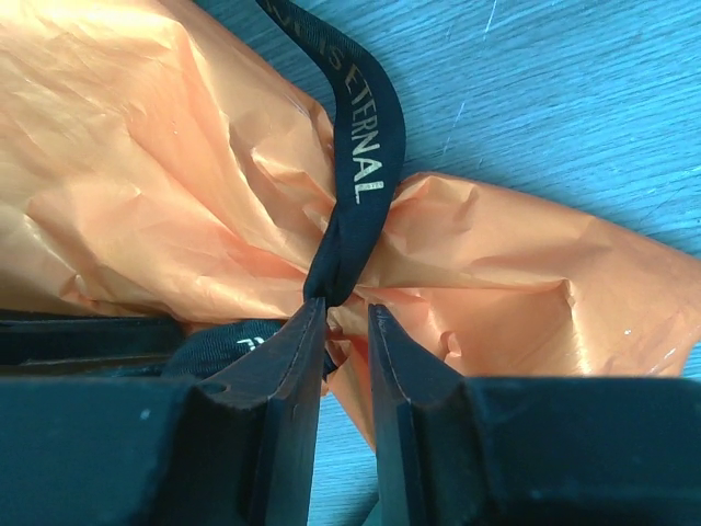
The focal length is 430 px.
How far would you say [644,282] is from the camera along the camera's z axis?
137 mm

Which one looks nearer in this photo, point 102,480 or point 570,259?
point 102,480

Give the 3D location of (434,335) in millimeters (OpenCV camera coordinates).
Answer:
(30, 27, 157)

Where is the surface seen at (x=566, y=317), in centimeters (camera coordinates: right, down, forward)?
(6.7, 1.7, 13.2)

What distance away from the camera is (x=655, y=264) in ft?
0.458

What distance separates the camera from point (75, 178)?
161mm

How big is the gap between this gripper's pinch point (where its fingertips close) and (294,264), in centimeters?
2.5

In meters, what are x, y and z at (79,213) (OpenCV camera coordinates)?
(-0.105, -0.019, 0.164)

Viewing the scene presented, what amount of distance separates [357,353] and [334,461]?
10.8 cm

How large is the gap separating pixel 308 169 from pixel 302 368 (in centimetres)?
7.3

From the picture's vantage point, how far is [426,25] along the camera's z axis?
160 mm

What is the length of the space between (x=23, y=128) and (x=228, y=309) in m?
0.096

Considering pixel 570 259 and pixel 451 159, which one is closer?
pixel 570 259

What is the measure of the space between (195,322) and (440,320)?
0.342 feet

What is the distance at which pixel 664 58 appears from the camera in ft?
0.483

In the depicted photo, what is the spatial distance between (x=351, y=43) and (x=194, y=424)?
0.157 m

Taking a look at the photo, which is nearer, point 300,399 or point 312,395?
point 300,399

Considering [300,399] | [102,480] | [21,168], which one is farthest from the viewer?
[21,168]

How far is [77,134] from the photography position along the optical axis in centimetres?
15.2

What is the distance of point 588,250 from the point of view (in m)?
0.138

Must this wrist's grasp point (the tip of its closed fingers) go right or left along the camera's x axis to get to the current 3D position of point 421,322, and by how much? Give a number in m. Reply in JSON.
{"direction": "right", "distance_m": 0.028}

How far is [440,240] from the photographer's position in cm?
14.6

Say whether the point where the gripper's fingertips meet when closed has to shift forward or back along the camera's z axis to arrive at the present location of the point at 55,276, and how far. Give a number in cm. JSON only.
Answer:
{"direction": "forward", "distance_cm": 2.6}

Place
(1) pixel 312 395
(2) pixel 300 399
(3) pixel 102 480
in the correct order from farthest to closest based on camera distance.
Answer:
1. (1) pixel 312 395
2. (2) pixel 300 399
3. (3) pixel 102 480

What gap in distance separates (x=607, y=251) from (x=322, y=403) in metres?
0.149

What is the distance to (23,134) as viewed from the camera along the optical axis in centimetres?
15.1

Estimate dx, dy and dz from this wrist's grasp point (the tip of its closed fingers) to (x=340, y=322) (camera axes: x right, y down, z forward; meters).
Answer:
(-0.002, 0.004, 0.006)
